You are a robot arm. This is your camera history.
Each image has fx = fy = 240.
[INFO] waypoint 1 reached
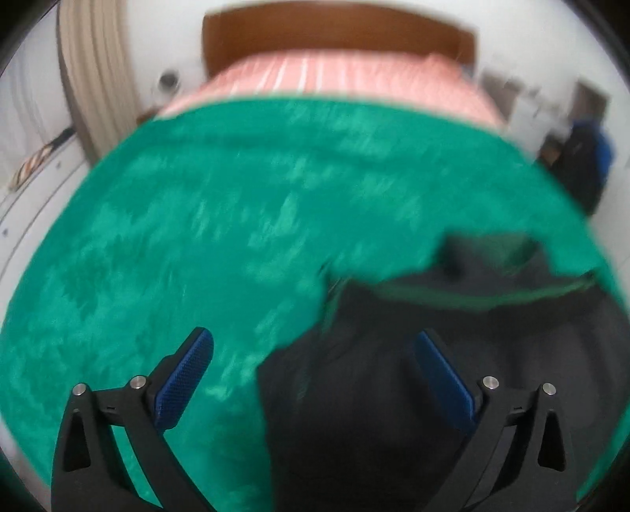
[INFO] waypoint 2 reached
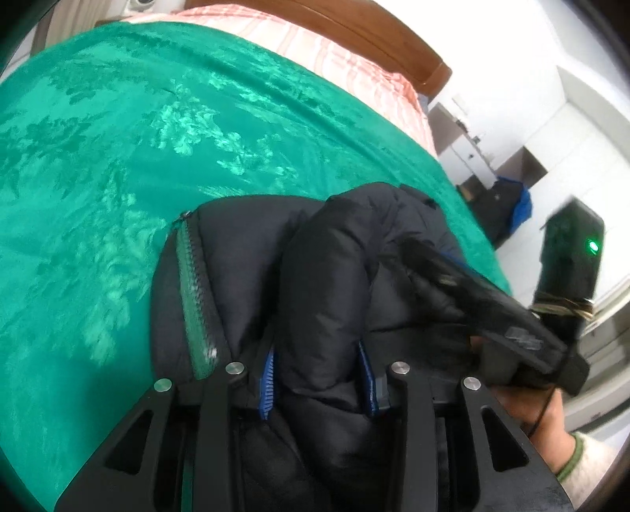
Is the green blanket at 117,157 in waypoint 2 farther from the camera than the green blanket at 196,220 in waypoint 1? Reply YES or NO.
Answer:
NO.
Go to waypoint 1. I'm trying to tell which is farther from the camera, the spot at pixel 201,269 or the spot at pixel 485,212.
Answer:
The spot at pixel 485,212.
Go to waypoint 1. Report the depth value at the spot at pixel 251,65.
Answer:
105.8 cm.
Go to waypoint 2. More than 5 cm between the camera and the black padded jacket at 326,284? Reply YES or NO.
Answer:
YES.
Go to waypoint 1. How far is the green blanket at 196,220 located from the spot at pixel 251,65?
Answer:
135.3 cm.
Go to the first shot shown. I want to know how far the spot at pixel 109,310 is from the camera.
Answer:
22.0 cm.
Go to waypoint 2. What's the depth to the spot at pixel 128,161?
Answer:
14.1 cm.
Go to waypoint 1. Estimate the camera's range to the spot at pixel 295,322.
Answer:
23.0 cm.
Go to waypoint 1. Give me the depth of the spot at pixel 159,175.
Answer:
39.9 cm.
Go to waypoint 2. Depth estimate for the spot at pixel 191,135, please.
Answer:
19.6 cm.
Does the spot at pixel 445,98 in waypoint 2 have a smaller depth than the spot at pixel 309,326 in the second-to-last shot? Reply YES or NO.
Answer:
NO.
